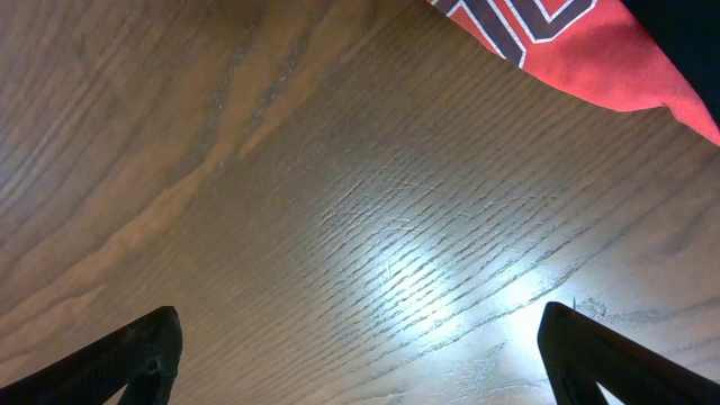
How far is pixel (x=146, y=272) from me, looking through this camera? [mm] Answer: Looks like 238 mm.
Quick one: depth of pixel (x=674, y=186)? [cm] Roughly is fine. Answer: Roughly 17 cm.
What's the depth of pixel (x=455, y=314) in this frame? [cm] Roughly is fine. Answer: Approximately 21 cm.
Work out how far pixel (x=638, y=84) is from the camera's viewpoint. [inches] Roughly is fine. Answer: 6 in, roughly.
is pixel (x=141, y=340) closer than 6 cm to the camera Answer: no
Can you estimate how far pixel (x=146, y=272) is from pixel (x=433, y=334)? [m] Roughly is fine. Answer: It's about 0.19 m.
